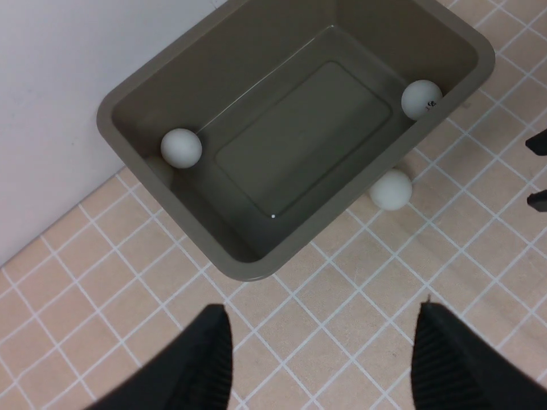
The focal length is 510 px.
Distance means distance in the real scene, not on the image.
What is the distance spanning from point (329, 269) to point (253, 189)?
4.31 inches

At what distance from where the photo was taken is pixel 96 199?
0.530 m

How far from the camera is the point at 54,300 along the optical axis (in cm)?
49.4

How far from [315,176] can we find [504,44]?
252 mm

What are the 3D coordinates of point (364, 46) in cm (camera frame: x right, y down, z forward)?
(9.9, -17.2, 55.6)

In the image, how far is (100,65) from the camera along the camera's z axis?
1.487ft

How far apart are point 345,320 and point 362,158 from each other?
0.523 ft

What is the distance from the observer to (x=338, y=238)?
490 mm

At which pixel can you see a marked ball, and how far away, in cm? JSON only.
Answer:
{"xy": [421, 99], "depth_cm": 48.4}

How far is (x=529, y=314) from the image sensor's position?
0.441m

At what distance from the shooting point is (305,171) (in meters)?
0.510

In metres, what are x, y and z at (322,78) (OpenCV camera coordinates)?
(0.052, -0.136, 0.552)

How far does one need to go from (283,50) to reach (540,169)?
0.953ft

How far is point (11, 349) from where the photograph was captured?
481 mm

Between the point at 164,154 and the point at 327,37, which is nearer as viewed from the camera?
the point at 164,154

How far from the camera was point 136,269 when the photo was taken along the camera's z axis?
19.50 inches

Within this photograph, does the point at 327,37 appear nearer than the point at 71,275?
No

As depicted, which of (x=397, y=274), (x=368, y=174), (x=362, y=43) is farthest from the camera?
(x=362, y=43)
